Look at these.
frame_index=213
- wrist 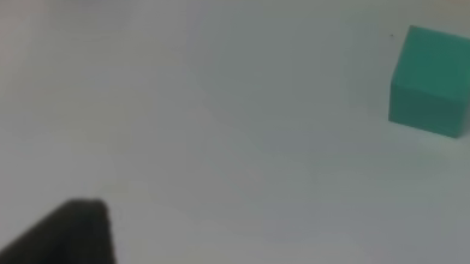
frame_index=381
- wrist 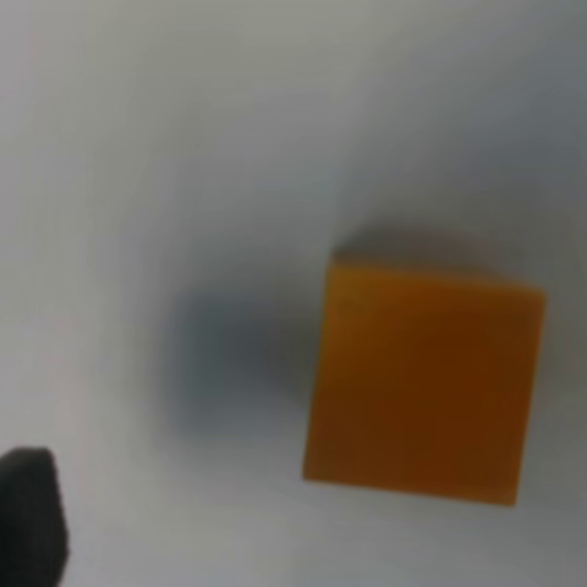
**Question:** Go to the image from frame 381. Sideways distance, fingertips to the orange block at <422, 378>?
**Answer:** Right by 1.3 centimeters

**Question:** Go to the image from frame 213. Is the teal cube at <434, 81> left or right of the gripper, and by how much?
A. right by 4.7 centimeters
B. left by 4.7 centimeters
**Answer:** A

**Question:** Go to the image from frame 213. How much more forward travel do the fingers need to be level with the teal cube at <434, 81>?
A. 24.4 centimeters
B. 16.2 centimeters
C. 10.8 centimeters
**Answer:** A

